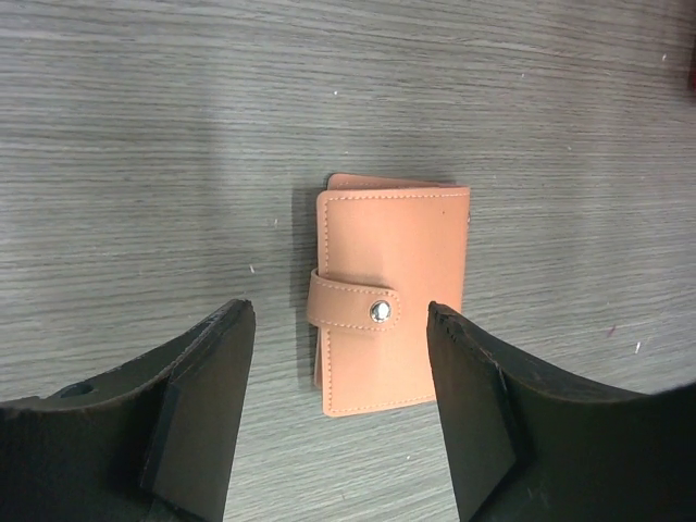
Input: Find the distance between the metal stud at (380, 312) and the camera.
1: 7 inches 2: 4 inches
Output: 1
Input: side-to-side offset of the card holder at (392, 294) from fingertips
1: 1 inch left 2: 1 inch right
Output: 2
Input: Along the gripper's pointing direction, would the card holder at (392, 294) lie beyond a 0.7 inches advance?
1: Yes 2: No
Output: 1
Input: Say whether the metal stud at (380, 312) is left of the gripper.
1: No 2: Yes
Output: 1
